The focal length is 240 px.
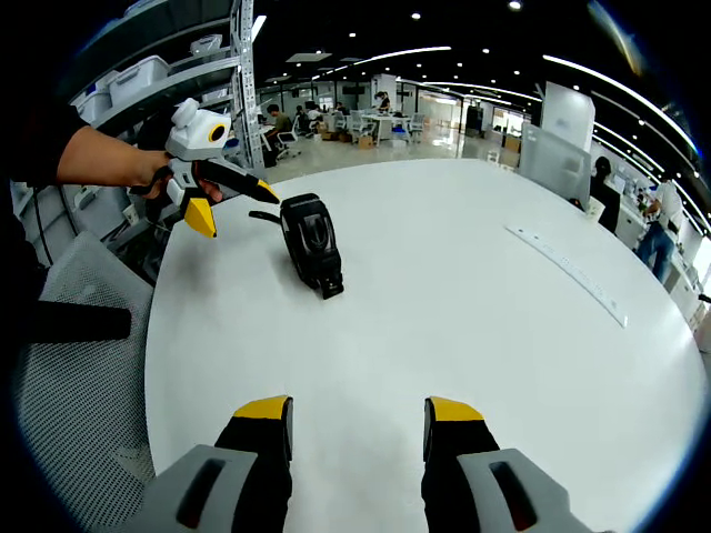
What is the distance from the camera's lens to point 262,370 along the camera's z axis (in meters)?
0.181

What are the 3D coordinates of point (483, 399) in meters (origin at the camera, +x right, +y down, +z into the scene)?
(0.103, 0.096, 0.157)

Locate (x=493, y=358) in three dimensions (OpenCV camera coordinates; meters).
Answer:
(0.125, 0.070, 0.184)

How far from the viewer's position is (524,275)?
0.266 m

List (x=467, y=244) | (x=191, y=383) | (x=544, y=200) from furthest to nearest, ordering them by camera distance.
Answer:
(x=544, y=200) → (x=467, y=244) → (x=191, y=383)

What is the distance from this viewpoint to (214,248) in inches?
12.87

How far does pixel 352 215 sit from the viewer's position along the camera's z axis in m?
0.373

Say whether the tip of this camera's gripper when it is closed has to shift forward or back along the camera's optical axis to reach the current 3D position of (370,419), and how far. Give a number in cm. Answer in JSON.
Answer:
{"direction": "forward", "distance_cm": 2.8}

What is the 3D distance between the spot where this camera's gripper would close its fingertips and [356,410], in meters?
0.048

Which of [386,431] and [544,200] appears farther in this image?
[544,200]

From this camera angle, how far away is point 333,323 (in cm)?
22.0

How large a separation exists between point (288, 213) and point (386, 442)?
0.758ft

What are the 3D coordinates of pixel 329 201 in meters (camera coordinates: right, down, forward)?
(-0.055, -0.153, 0.421)

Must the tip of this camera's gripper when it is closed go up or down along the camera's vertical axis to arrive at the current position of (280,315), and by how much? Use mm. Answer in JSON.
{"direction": "up", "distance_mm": 28}

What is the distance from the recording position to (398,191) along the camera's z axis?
1.492 feet

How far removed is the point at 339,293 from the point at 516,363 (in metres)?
0.195

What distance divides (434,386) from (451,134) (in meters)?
6.068

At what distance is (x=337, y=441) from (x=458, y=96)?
6791 mm

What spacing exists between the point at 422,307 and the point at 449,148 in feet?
17.220

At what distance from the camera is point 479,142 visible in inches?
168.67

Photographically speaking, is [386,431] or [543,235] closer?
[386,431]

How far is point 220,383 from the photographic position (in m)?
0.168

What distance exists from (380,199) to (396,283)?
0.753 feet

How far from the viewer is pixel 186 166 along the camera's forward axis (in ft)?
0.641

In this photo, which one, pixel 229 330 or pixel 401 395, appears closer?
pixel 401 395

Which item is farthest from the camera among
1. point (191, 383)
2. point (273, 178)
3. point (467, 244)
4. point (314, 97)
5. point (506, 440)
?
point (314, 97)

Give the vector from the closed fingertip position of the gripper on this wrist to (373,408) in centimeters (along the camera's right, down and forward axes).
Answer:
(0.7, 3.3, 3.4)
